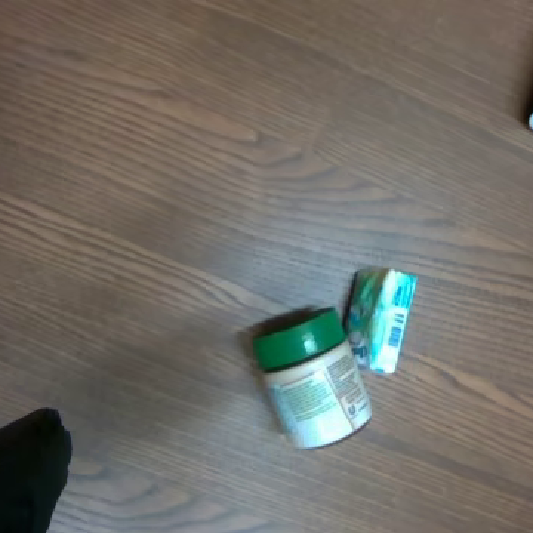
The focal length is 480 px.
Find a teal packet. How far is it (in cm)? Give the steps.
Location: (384, 287)
Edges: (366, 367), (388, 270)
Apparent span = √((388 - 366)² + (367 - 270)²) = 99 px
Real span ≈ 7.3 cm
Distance from the camera = focal length · real span / apparent span = 480 · 7.3 / 99 = 35.4 cm
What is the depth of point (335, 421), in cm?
32.3
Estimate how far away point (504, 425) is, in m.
0.418
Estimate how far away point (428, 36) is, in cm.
43.4
